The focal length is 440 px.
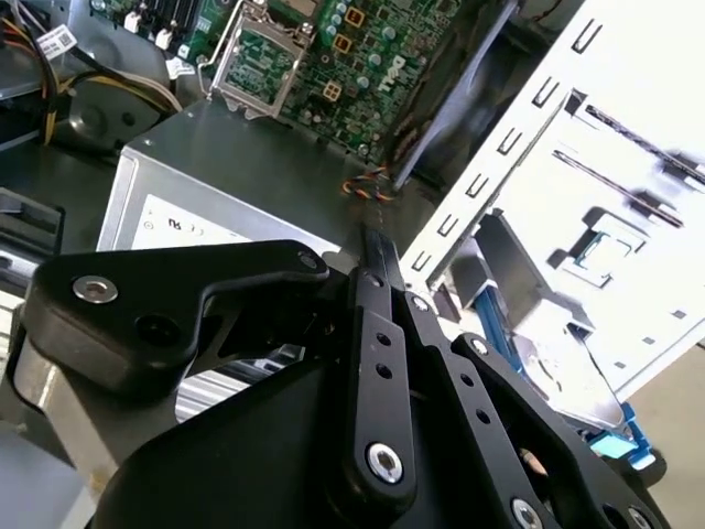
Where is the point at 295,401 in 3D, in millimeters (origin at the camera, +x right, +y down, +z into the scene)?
(-10, 24, 75)

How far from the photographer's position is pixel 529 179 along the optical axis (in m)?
0.357

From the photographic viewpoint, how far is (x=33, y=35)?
10.83 inches

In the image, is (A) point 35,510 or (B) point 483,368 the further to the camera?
(A) point 35,510

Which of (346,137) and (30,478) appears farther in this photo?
(30,478)

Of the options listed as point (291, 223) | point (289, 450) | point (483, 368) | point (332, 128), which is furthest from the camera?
point (332, 128)

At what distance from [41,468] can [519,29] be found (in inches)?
19.36

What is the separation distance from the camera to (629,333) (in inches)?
17.77

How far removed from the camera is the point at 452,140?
19.6 centimetres

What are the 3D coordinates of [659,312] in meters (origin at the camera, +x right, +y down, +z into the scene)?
(0.312, 0.049, 0.437)

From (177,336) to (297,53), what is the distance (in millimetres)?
277

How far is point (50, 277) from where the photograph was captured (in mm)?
68

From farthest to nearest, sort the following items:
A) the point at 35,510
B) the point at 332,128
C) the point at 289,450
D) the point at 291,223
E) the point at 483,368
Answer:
the point at 35,510, the point at 332,128, the point at 291,223, the point at 483,368, the point at 289,450

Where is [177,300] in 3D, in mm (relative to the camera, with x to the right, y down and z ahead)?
(-31, 6, 77)

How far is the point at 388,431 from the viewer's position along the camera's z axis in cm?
6.7

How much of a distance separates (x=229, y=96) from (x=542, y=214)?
0.269 metres

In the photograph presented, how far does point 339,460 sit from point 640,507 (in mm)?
61

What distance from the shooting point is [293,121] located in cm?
33.1

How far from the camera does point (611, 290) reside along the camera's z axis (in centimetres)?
41.6

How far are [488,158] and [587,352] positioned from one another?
10.64 inches

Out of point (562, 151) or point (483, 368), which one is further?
point (562, 151)

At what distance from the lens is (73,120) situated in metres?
0.337

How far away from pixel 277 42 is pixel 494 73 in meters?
0.173
